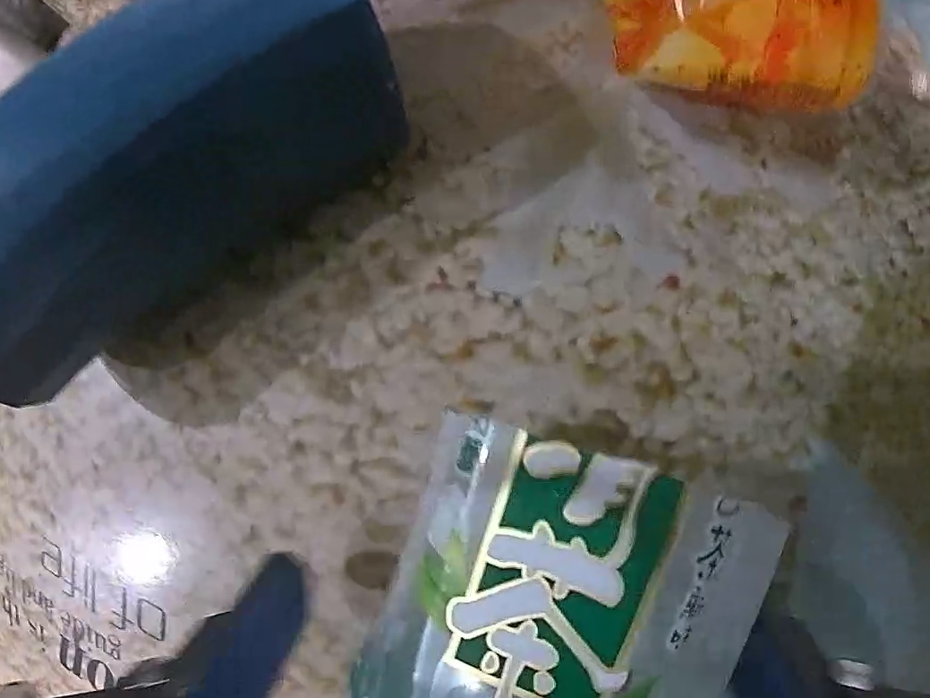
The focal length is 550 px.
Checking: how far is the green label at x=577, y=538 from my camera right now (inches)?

2.5in

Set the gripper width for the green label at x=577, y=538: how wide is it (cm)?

2.1cm

